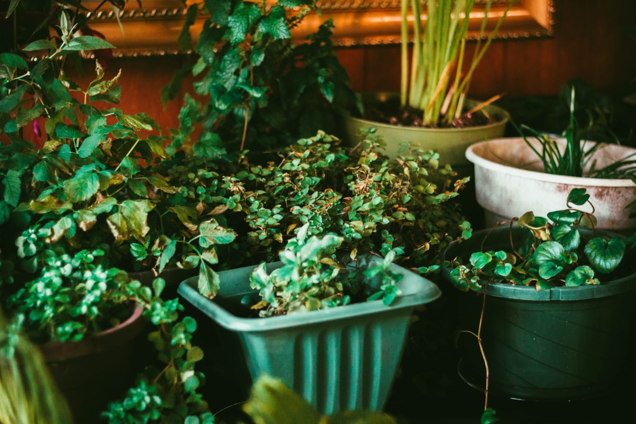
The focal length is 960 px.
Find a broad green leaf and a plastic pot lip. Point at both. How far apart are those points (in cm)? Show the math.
Broad green leaf: pixel (87, 44), depth ≈ 80.3 cm
Plastic pot lip: pixel (309, 317), depth ≈ 73.3 cm
Difference across the image ≈ 28.8 cm
Depth difference = 80.3 − 73.3 = 7.0 cm
Distance = √(difference across the image² + depth difference²) = √(28.8² + 7.0²) = 29.6 cm
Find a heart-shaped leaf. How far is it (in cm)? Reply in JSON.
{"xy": [605, 254], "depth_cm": 87.3}
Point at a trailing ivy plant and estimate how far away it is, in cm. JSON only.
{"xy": [331, 202], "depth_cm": 86.1}
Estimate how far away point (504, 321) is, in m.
0.89
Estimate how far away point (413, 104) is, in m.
1.18
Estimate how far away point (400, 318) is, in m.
0.77
